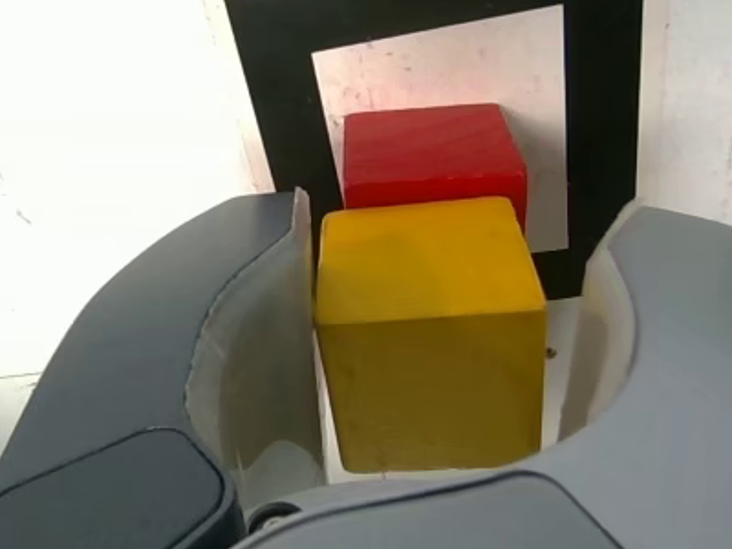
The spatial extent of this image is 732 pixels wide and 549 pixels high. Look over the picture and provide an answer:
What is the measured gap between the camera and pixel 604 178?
200 mm

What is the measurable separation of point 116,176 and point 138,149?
12 mm

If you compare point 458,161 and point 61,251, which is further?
point 61,251

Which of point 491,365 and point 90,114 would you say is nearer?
point 491,365

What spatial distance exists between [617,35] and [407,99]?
52mm

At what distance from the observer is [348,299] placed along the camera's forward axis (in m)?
0.127

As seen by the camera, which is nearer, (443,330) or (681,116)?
(443,330)

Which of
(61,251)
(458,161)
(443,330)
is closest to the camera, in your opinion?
(443,330)

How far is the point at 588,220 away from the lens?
0.208m

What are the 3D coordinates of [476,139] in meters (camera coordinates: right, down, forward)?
(0.025, -0.031, 0.169)

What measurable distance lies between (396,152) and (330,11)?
1.56 inches

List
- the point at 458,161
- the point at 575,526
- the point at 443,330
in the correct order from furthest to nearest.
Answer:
the point at 458,161 → the point at 443,330 → the point at 575,526

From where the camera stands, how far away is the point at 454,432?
13.2cm

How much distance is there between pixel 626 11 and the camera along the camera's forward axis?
174mm

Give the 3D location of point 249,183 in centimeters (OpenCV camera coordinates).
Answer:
(-3.3, -2.6, 20.0)

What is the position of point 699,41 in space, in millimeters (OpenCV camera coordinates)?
(81, -57, 179)

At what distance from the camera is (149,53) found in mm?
178

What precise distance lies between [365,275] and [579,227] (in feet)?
0.323

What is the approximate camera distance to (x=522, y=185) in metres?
0.156

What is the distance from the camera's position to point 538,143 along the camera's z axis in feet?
0.636

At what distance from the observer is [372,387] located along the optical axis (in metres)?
0.127

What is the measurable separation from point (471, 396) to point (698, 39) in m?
0.112

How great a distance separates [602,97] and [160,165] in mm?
119
